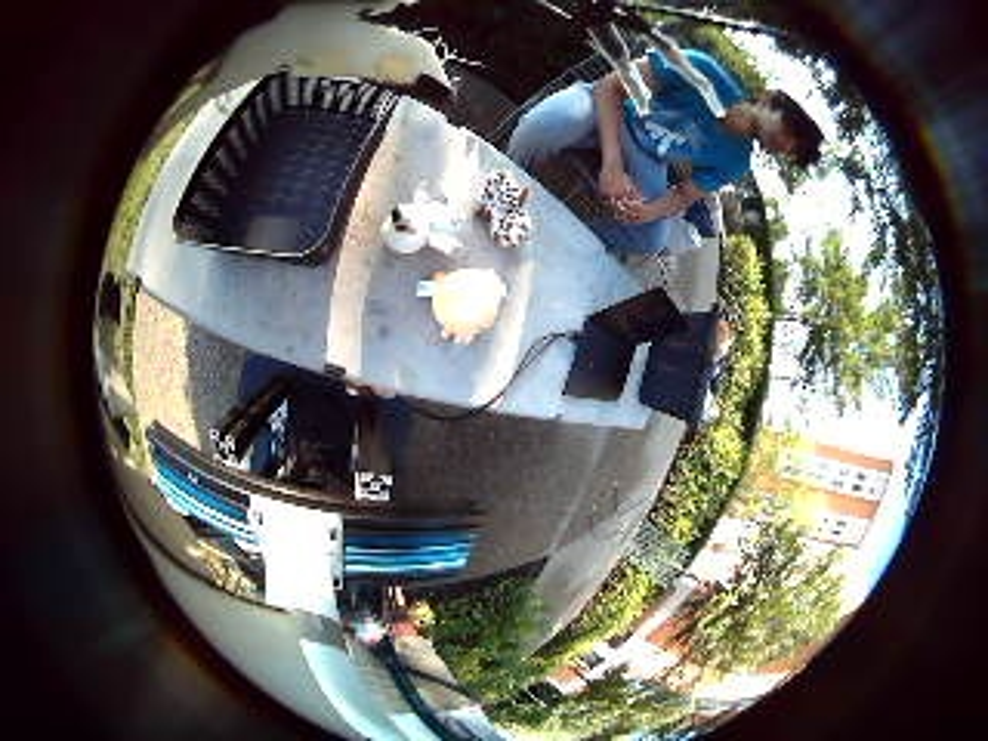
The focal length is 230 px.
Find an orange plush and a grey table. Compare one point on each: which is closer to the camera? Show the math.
Orange plush: at (464, 304), depth ≈ 37.5 cm
Grey table: at (572, 291), depth ≈ 64.9 cm
Depths: 37.5 < 64.9
Closer to the camera: orange plush
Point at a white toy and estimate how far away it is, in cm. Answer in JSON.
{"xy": [412, 226], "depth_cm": 32.5}
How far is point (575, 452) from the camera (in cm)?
153.3
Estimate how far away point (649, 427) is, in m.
2.247
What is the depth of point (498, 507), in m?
1.206
